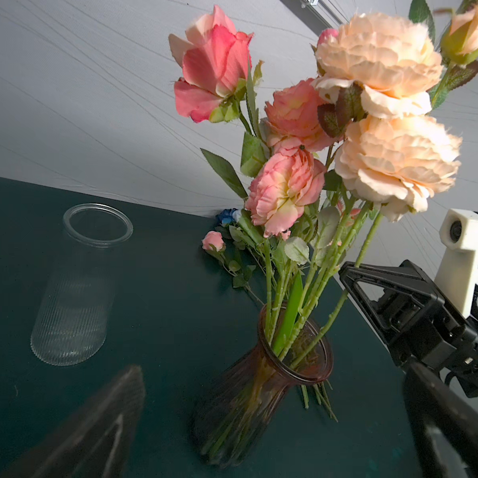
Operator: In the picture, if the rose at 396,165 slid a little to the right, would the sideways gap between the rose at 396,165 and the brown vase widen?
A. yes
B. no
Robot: A.
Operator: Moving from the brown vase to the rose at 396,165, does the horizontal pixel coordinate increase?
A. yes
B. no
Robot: A.
